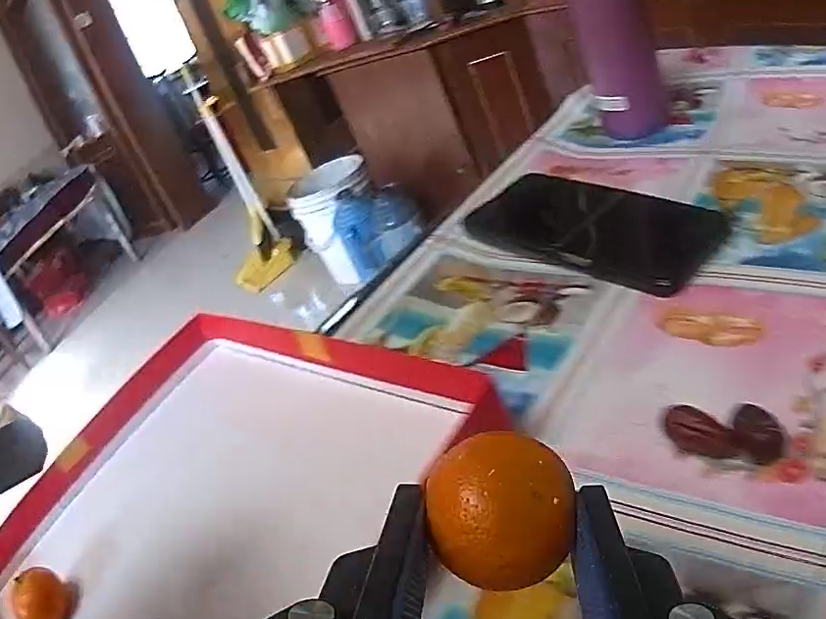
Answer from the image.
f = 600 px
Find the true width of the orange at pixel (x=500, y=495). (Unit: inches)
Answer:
1.1in.
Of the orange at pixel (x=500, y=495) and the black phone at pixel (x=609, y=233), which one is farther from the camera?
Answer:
The black phone.
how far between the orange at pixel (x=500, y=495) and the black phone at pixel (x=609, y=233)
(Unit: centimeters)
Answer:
26.6cm.
